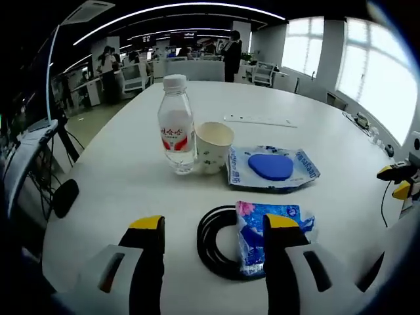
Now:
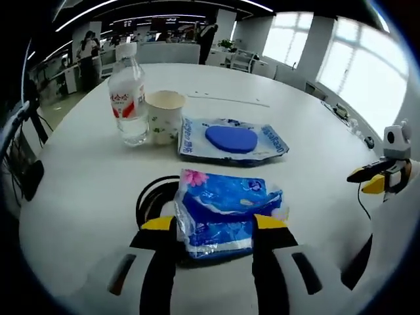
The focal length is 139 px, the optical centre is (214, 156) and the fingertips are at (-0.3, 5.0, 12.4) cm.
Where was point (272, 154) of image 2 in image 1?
[306, 180]
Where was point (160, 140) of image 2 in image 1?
[209, 170]
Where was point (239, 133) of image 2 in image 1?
[277, 160]
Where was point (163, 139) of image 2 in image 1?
[212, 169]
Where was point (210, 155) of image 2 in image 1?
[256, 184]
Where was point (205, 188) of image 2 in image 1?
[254, 217]
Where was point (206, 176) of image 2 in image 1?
[253, 205]
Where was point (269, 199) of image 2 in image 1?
[304, 224]
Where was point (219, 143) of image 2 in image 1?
[262, 172]
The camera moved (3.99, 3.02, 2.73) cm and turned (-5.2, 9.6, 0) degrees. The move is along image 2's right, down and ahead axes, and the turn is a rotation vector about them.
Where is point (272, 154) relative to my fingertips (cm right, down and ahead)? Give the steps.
Same point in image 1: (306, 180)
Lens distortion: too large to triangulate
Estimated depth ≈ 24.7 cm
Right of the camera ≈ 11.1 cm
Down from the camera ≈ -0.3 cm
From the fingertips = (right, down, depth) - fingertips = (11.1, -0.3, 24.7) - (-0.3, 5.0, 12.4) = (11.4, -5.3, 12.3) cm
Would the fingertips close on that exact spot? no
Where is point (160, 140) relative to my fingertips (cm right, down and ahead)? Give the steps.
Same point in image 1: (209, 170)
Lens distortion: too large to triangulate
Estimated depth ≈ 22.1 cm
Right of the camera ≈ -9.0 cm
Down from the camera ≈ -2.6 cm
From the fingertips = (right, down, depth) - fingertips = (-9.0, -2.6, 22.1) - (-0.3, 5.0, 12.4) = (-8.7, -7.6, 9.7) cm
Would the fingertips close on that exact spot? no
